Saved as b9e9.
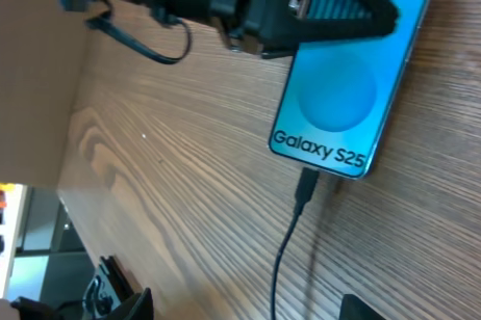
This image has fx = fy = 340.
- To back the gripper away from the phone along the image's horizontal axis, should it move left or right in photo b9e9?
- Left.
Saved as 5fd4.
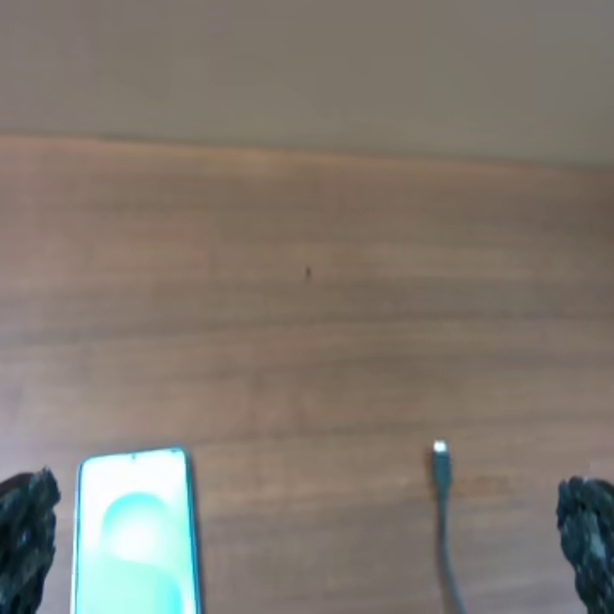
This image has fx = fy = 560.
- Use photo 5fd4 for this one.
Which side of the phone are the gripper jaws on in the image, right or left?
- Right.
